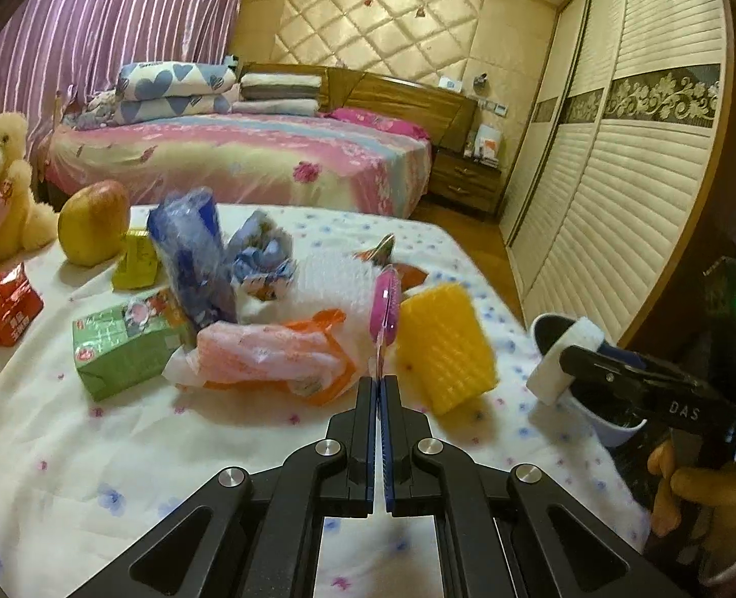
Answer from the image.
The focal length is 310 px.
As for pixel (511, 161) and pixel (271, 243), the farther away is pixel (511, 161).
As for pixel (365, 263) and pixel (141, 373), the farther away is pixel (365, 263).
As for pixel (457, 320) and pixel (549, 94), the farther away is pixel (549, 94).
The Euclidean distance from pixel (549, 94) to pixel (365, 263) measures 2.368 m.
